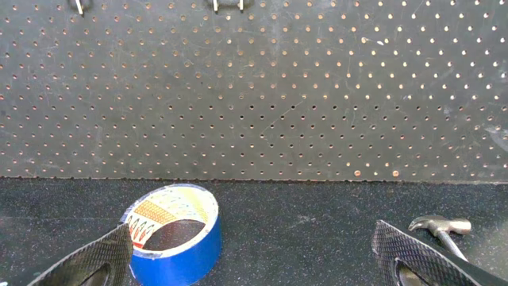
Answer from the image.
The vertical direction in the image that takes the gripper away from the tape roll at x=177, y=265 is up.
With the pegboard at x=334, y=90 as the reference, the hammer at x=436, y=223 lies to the right in the picture.
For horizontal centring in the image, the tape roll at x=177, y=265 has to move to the right.
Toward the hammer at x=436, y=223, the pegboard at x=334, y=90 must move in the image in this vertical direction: down.
